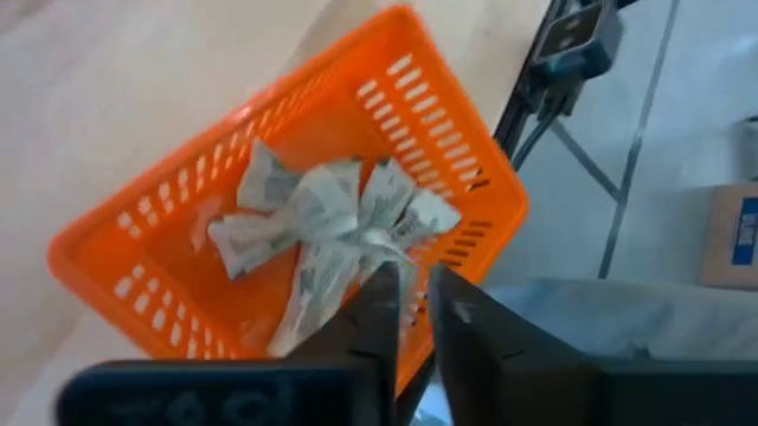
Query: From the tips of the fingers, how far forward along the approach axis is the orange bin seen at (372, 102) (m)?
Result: That'd be 0.107 meters.
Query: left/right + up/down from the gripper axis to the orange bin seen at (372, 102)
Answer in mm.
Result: The alignment correction needed for the orange bin seen at (372, 102) in the end effector's frame is 15 millimeters to the left and 43 millimeters up.
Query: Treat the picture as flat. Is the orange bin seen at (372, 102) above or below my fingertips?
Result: The orange bin seen at (372, 102) appears above the fingertips in the picture.
